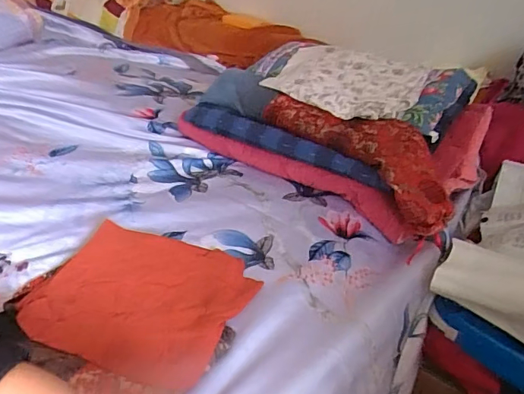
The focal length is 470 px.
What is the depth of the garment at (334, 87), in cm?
87.3
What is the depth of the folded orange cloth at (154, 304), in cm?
61.8
